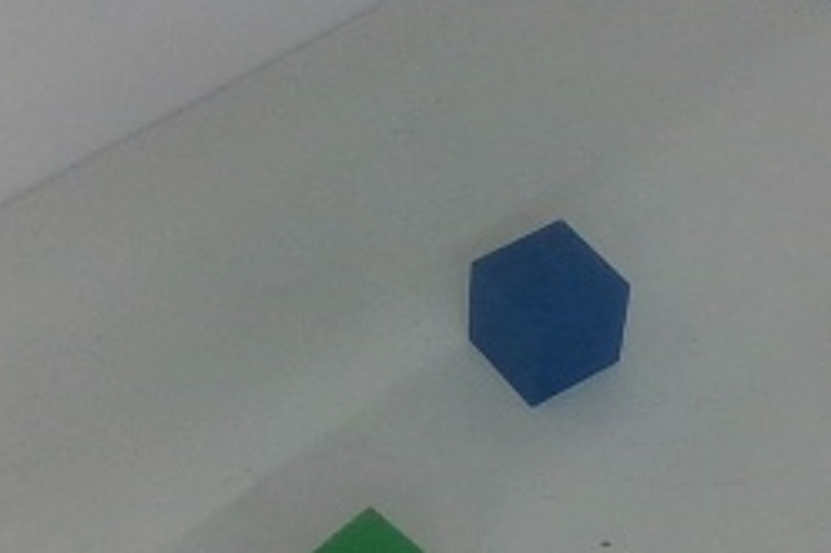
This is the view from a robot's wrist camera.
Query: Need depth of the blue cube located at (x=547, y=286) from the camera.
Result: Depth: 0.662m.
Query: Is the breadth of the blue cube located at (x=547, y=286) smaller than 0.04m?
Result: No
